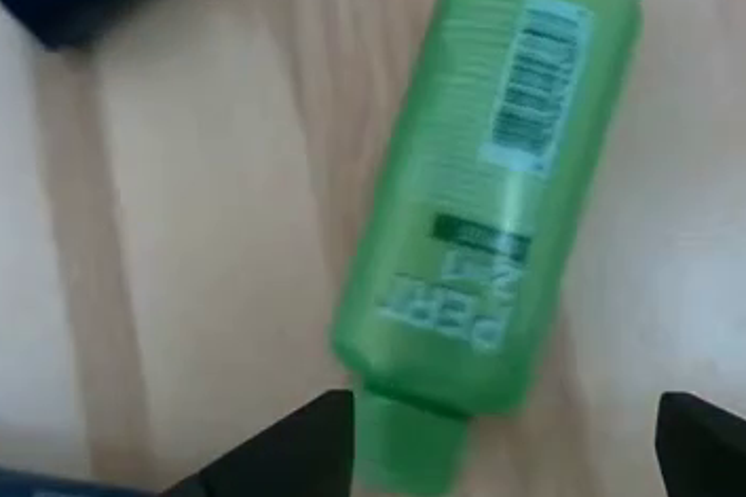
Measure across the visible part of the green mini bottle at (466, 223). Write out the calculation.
True size ~ 3.6 cm
Opposite edges: (375, 194), (568, 256)
Size in pixels = sqrt((568 - 375)**2 + (256 - 194)**2) = 203 px
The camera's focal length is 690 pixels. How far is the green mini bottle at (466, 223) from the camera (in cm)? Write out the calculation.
Depth = focal length * true size / size in pixels = 690 * 3.6 / 203 = 12.2 cm
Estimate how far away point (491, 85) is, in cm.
11.7
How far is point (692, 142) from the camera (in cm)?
13.9
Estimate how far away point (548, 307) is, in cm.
11.9
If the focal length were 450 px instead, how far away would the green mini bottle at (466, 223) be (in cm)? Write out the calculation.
Depth = focal length * true size / size in pixels = 450 * 3.6 / 203 = 8.0 cm
